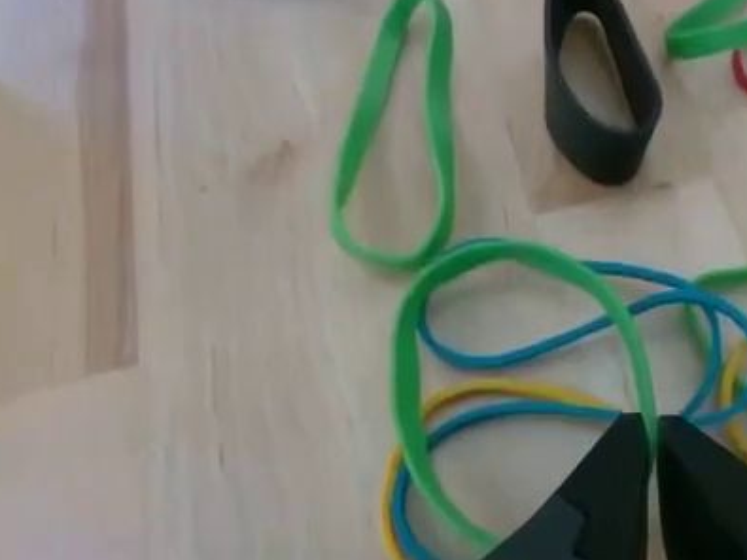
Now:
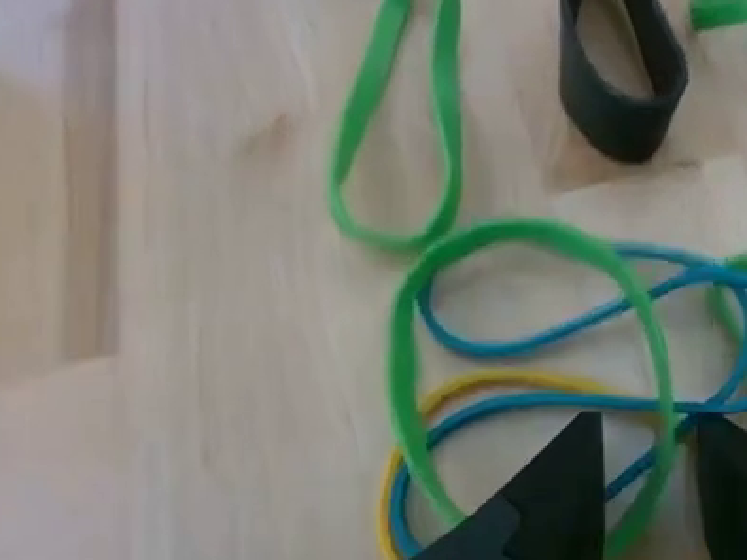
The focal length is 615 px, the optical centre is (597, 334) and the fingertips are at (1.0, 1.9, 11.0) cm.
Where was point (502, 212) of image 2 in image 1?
[492, 233]
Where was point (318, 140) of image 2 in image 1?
[320, 166]
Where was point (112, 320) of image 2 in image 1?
[131, 335]
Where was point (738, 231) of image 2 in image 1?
[710, 249]
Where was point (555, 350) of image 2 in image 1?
[541, 363]
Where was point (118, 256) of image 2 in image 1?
[134, 275]
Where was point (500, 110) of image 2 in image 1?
[490, 137]
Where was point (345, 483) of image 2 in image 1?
[348, 485]
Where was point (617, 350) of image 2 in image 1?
[598, 364]
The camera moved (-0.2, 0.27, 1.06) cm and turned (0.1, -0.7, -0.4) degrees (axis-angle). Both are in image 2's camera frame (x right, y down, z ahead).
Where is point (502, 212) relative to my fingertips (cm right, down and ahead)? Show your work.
In image 1: (492, 233)
Lens distortion: small
Without the rotation = (492, 233) rotated by (-0.1, 0.7, 0.4) degrees = (500, 234)
Shift in y = 234 - 212 = 22 px
Pixels from centre = 234 - 334 = -100 px
Depth = (focal length * move down - pixels from centre * move ahead) / shift = (615 * 0.27 - (-100) * 1.06) / 22 = (166.05 - (-106)) / 22 = 272.05 / 22 = 12.4 cm
Right of the camera = (x - centre x) * depth / focal length = (502 - 597) * 12.4 / 615 = -1.9 cm
Down from the camera = (y - centre y) * depth / focal length = (212 - 334) * 12.4 / 615 = -2.5 cm
From the fingertips = (right, down, depth) - fingertips = (-1.9, -2.5, 12.4) - (1.0, 1.9, 11.0) = (-2.9, -4.4, 1.4) cm
Would closing now pinch that exact spot? no
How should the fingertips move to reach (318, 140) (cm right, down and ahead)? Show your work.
In image 1: (320, 166)
Lens distortion: small
Without the rotation = (320, 166) rotated by (-0.1, 0.7, 0.4) degrees = (330, 166)
Shift in y = 166 - 140 = 26 px
Pixels from centre = 166 - 334 = -168 px
Depth = (focal length * move down - pixels from centre * move ahead) / shift = (615 * 0.27 - (-168) * 1.06) / 26 = (166.05 - (-178.08)) / 26 = 344.13 / 26 = 13.2 cm
Right of the camera = (x - centre x) * depth / focal length = (318 - 597) * 13.2 / 615 = -6.0 cm
Down from the camera = (y - centre y) * depth / focal length = (140 - 334) * 13.2 / 615 = -4.2 cm
From the fingertips = (right, down, depth) - fingertips = (-6.0, -4.2, 13.2) - (1.0, 1.9, 11.0) = (-7.0, -6.1, 2.2) cm
Would closing now pinch that exact spot? no
